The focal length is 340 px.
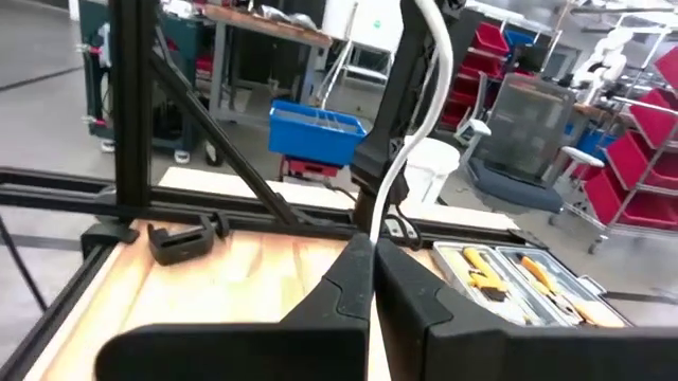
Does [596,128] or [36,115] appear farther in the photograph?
[596,128]

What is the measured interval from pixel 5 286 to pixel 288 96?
7.137 ft

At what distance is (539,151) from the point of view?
2238 millimetres

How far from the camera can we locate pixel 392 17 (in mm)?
4258

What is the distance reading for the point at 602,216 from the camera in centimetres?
263.0

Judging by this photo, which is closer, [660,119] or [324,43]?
[324,43]

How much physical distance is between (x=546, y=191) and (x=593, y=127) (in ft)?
4.924

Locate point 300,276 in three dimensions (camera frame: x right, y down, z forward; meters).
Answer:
(-0.054, 0.113, 0.460)

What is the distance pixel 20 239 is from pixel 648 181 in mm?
3631

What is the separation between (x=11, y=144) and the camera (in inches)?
76.17

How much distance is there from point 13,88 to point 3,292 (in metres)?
2.339

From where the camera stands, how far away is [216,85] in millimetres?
2114

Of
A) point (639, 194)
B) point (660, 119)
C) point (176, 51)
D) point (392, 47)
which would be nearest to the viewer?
point (176, 51)

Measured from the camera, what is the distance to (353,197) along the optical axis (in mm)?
672

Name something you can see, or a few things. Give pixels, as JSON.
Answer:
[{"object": "thin white cord", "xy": [446, 55]}]

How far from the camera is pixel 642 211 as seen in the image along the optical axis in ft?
8.531

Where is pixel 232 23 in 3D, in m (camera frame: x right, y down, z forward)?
(-0.622, -0.971, 1.960)

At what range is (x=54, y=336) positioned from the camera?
31.0 centimetres
